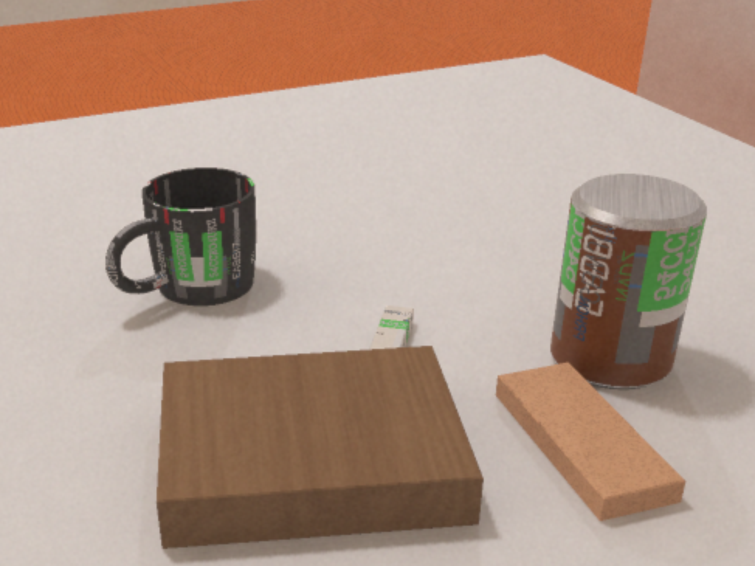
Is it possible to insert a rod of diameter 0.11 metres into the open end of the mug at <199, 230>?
nope
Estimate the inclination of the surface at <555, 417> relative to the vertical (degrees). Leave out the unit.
90
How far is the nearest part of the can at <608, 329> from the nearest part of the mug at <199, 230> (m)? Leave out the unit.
0.21
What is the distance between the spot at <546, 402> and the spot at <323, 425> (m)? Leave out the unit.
0.13
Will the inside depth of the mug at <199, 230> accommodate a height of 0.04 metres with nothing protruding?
yep
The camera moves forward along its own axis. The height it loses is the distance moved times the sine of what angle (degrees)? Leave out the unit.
28
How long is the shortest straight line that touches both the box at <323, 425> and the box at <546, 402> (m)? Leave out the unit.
0.04
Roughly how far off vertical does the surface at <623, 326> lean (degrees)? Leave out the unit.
0
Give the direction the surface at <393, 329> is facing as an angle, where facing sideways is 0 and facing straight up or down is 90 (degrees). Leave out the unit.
90
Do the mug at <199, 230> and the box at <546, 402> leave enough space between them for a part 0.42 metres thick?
nope
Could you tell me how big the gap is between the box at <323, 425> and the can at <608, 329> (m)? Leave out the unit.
0.08
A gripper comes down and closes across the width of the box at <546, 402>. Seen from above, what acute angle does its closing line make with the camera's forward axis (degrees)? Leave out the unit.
70
